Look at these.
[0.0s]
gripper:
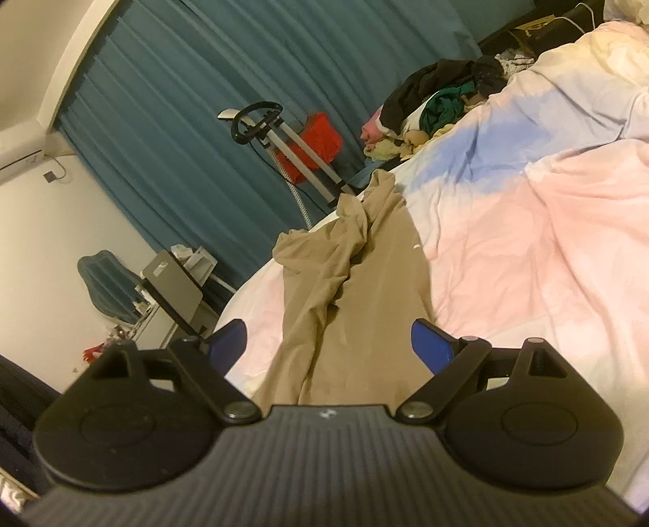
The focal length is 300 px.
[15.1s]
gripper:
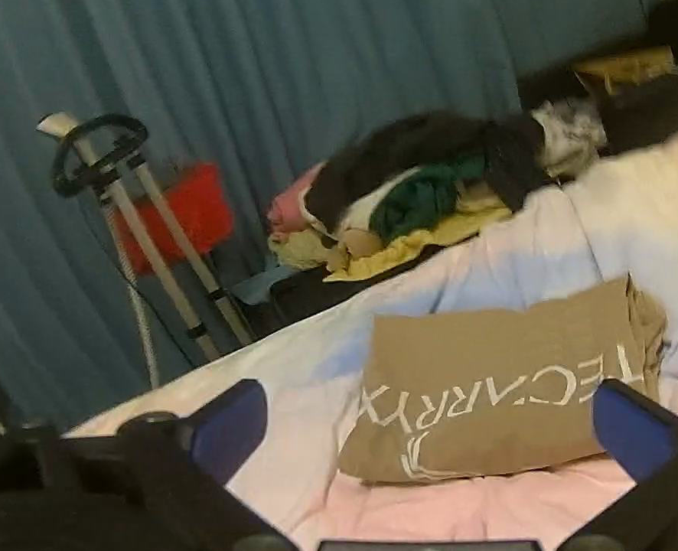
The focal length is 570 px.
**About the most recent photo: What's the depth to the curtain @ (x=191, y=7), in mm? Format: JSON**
{"answer_mm": 1553}

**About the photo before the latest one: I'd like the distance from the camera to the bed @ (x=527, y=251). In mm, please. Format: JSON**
{"answer_mm": 262}

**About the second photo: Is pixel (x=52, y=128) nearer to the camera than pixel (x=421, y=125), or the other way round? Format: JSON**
{"answer": "pixel (x=52, y=128)"}

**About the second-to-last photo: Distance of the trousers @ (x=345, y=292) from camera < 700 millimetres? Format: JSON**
{"answer": true}

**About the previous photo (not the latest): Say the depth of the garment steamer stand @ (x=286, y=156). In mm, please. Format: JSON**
{"answer_mm": 1147}

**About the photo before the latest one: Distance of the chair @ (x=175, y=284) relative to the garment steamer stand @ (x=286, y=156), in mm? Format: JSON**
{"answer_mm": 881}

